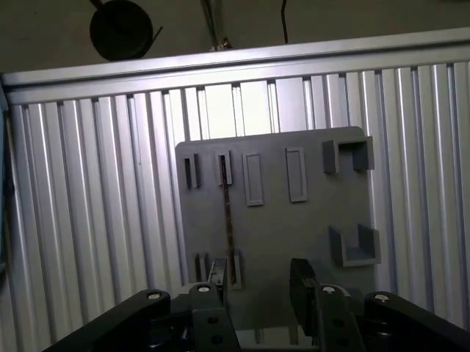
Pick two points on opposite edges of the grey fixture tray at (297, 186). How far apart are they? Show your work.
True size ≈ 21.4 cm
Opposite edges: (272, 134), (290, 323)
Size in pixels = √((290 − 272)² + (323 − 134)²) = 190 px
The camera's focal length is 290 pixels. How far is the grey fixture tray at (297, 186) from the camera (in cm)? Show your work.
Distance from the camera = focal length × true size / size in pixels = 290 × 21.4 / 190 = 32.7 cm
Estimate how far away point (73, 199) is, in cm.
32.8
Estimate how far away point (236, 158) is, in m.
0.31
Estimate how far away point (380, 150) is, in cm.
32.2
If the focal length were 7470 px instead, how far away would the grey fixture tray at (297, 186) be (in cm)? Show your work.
Distance from the camera = focal length × true size / size in pixels = 7470 × 21.4 / 190 = 841.4 cm
